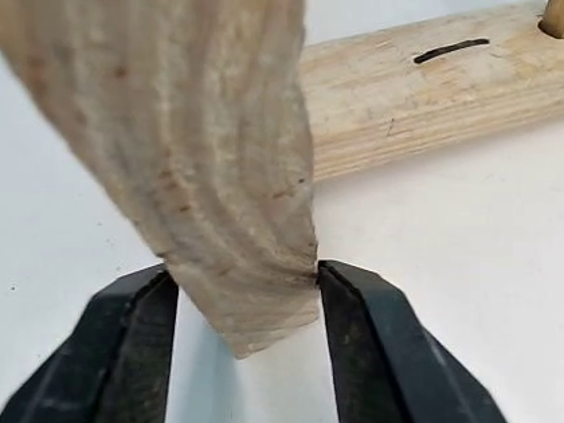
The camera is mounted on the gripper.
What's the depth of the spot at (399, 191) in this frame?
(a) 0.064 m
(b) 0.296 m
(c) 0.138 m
c
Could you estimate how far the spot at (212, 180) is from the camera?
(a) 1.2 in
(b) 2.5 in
b
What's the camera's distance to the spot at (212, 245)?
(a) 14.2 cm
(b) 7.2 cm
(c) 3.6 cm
b
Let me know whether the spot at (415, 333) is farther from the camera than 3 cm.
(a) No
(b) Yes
b
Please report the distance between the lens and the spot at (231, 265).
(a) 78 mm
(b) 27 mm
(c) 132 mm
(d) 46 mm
a
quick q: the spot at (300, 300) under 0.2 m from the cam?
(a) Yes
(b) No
a
